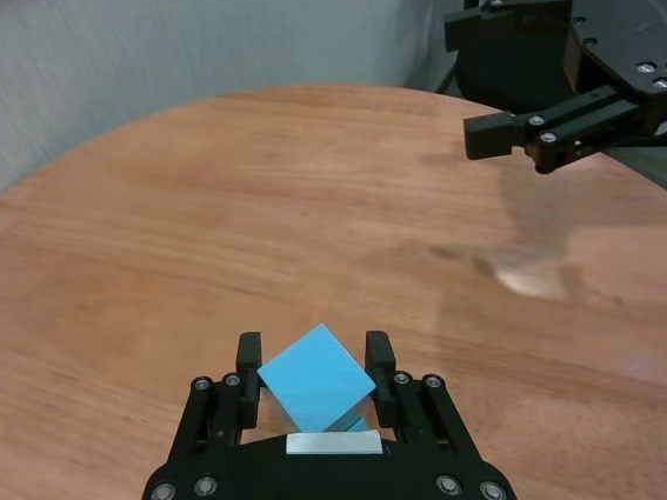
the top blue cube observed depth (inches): 6
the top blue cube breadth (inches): 1
